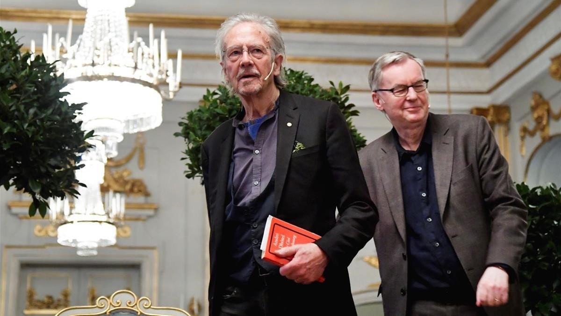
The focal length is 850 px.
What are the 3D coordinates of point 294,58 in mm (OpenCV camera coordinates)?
(158, -1095, 9391)

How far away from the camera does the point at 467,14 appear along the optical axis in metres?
8.75

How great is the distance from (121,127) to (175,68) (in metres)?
3.36

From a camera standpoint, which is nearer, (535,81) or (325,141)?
(325,141)

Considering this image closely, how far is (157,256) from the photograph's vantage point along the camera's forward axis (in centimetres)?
902

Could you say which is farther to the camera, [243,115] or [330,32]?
[330,32]

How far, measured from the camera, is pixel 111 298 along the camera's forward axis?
4.60 m

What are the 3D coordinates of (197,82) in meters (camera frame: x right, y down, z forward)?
(-0.91, -0.83, 9.33)

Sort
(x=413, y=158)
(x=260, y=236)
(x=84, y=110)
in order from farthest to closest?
(x=84, y=110) > (x=413, y=158) > (x=260, y=236)

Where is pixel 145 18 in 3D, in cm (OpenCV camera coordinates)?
(-141, -145, 888)

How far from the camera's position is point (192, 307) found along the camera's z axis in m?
8.87

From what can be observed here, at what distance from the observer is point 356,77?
9492mm

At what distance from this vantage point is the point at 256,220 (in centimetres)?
238

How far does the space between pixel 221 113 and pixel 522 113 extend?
5.56 metres

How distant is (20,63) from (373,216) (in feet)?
4.15

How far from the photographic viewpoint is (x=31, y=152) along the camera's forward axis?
2.64 meters

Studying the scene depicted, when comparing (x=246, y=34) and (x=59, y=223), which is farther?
(x=59, y=223)

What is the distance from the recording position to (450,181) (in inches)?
106

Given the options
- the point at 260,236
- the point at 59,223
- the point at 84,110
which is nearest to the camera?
the point at 260,236

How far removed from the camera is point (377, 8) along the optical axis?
8.99m

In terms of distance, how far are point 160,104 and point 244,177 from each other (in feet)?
12.3

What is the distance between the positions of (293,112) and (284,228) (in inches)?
17.1

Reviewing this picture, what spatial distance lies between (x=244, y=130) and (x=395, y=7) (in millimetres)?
6726
